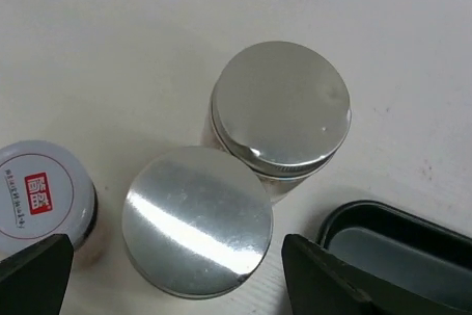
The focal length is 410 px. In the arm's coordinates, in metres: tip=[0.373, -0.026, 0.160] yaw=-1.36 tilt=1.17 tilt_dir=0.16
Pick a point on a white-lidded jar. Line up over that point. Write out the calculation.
White-lidded jar: at (33, 192)
Spot straight below the gripper: (175, 244)
Offset right in the picture ≈ -0.068 m
Offset up in the picture ≈ 0.034 m
Picture right, in the arm's axes = (cos(yaw), sin(yaw)) = (cos(-1.36), sin(-1.36)) = (0.209, -0.978)
Picture up, in the arm's axes = (-sin(yaw), cos(yaw)) = (0.978, 0.209)
Move = offset right · picture right + offset up · picture up = -0.068 · (0.209, -0.978) + 0.034 · (0.978, 0.209) = (0.019, 0.074) m
New position = tip + move = (0.373, -0.026) + (0.019, 0.074) = (0.392, 0.048) m
Length of the move = √(0.019² + 0.074²) = 0.076 m
Already lined up (within 0.02 m)? 0.076 ≥ 0.02, so no
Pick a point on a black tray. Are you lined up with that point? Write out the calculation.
Black tray: at (441, 265)
Spot straight below the gripper: (175, 244)
Offset right in the picture ≈ 0.216 m
Offset up in the picture ≈ 0.011 m (measured parallel to the ground, though from here the point appears below the landing spot)
Picture right, in the arm's axes = (cos(yaw), sin(yaw)) = (cos(-1.36), sin(-1.36)) = (0.209, -0.978)
Picture up, in the arm's axes = (-sin(yaw), cos(yaw)) = (0.978, 0.209)
Move = offset right · picture right + offset up · picture up = 0.216 · (0.209, -0.978) + 0.011 · (0.978, 0.209) = (0.056, -0.209) m
New position = tip + move = (0.373, -0.026) + (0.056, -0.209) = (0.429, -0.235) m
Length of the move = √(0.056² + (-0.209)²) = 0.216 m
Lined up (within 0.02 m)? 0.216 ≥ 0.02, so no
